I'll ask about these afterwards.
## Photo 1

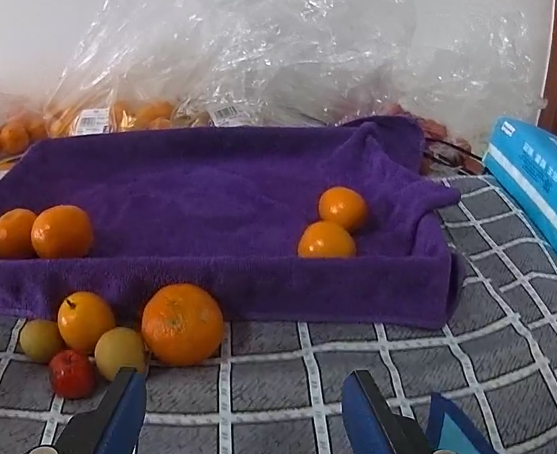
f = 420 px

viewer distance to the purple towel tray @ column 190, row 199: 329 mm
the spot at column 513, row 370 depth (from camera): 187 mm
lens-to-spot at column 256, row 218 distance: 308 mm
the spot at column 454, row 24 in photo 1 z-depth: 491 mm
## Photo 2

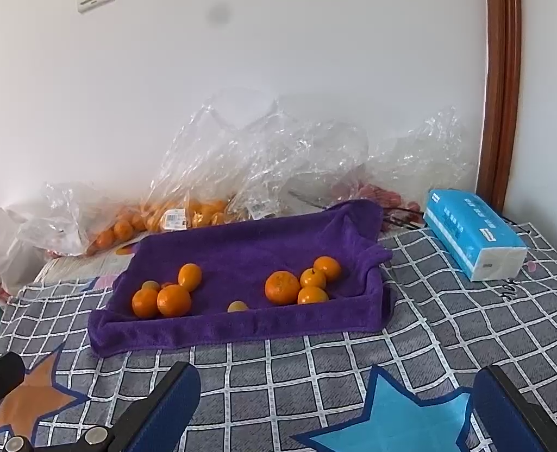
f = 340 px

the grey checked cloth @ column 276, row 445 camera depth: 231 mm
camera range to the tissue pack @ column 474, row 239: 360 mm
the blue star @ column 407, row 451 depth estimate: 207 mm
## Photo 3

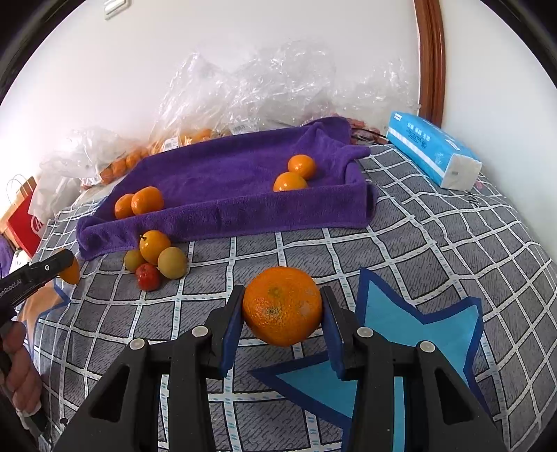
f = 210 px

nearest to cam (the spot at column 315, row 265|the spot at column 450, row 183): the spot at column 315, row 265
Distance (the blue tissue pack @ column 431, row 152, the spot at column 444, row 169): 33 mm
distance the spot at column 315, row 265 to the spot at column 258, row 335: 83 mm
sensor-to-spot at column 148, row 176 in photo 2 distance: 659 mm
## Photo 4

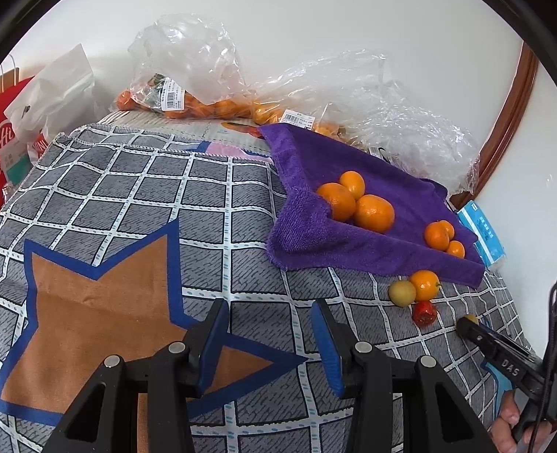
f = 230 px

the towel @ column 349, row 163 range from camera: 330 mm
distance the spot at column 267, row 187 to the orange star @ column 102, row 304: 172 mm
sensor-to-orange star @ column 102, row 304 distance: 91 mm
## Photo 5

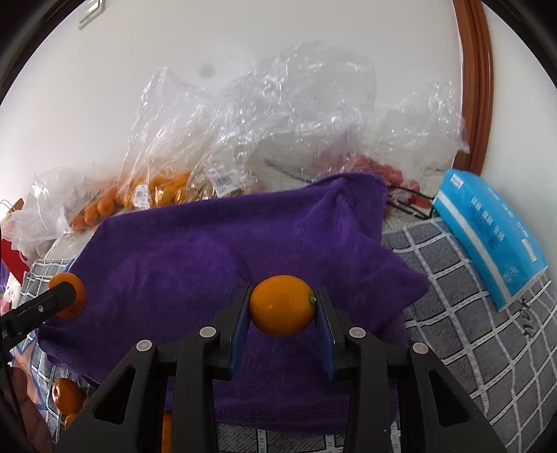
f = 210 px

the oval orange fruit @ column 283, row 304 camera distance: 96 mm
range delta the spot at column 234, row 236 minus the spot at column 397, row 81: -44 mm
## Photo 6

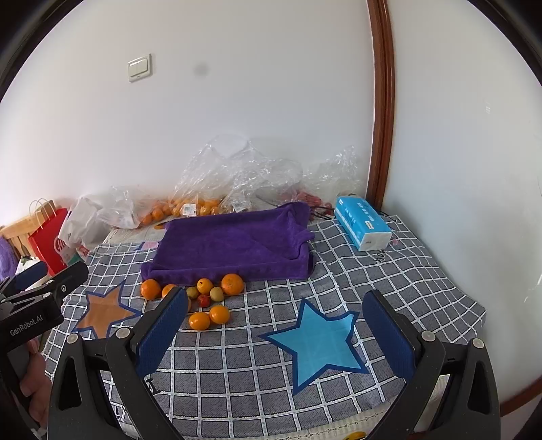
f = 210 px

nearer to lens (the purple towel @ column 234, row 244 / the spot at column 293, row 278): the spot at column 293, row 278
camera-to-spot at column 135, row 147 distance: 557 mm
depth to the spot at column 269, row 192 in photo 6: 571 mm
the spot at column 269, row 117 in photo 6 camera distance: 580 mm
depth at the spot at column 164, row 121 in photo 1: 441 mm
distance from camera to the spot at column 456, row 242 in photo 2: 402 mm
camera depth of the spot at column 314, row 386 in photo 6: 230 mm
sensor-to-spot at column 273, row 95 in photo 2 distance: 598 mm
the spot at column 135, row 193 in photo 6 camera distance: 489 mm
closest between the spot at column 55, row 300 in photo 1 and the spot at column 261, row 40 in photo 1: the spot at column 55, row 300 in photo 1
